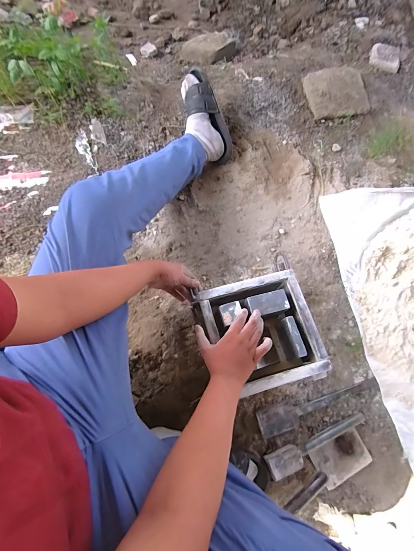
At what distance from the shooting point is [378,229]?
31.49 inches

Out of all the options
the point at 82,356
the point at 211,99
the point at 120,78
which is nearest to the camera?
the point at 82,356

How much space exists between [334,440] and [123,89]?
48.84 inches

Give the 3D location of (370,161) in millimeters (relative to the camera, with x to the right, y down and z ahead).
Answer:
(554, -387, 914)

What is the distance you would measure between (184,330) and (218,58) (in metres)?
1.24

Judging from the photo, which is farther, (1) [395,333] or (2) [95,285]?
(1) [395,333]

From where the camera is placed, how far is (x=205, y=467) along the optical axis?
317mm

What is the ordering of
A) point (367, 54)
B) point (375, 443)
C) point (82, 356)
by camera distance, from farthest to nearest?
1. point (367, 54)
2. point (375, 443)
3. point (82, 356)

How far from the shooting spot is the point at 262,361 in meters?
0.62

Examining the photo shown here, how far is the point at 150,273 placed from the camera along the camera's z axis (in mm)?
561

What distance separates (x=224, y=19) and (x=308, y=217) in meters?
1.45

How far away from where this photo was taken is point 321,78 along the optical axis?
942mm

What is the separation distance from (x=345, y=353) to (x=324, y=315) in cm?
11.1

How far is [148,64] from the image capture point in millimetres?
1294

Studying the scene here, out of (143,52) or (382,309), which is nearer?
(382,309)

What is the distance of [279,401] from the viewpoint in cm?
66.9

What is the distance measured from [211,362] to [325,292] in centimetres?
42.4

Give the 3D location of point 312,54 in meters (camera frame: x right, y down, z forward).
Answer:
(0.435, -0.910, 1.109)

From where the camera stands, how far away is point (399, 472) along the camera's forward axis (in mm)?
632

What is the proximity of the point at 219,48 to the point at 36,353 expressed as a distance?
4.878ft

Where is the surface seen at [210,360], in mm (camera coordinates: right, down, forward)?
(8, 169, 536)

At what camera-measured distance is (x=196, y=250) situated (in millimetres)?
808
